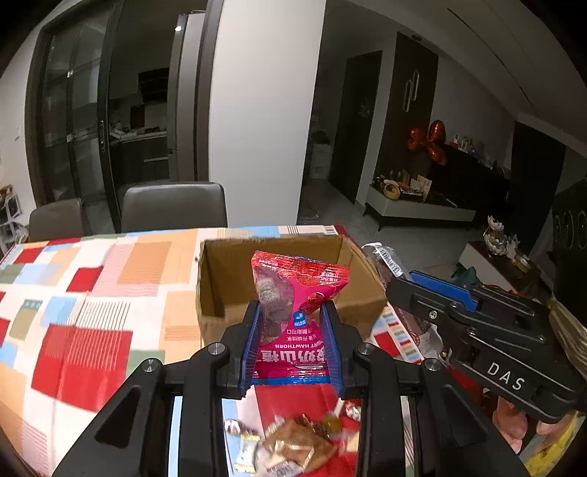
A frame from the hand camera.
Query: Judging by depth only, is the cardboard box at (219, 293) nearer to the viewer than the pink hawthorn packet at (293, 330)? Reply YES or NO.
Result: NO.
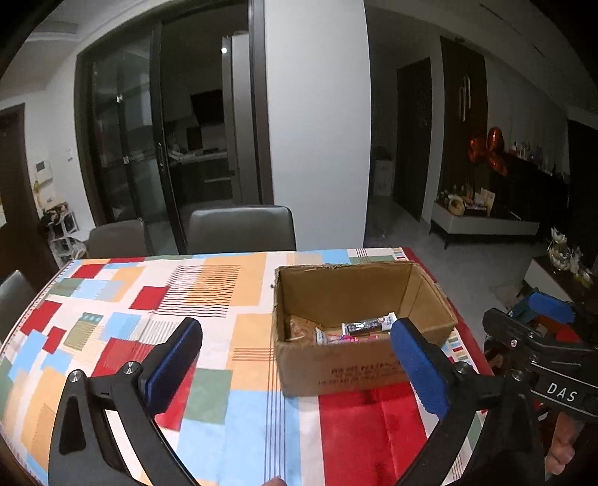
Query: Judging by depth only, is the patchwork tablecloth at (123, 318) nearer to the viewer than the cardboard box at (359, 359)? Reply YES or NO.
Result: NO.
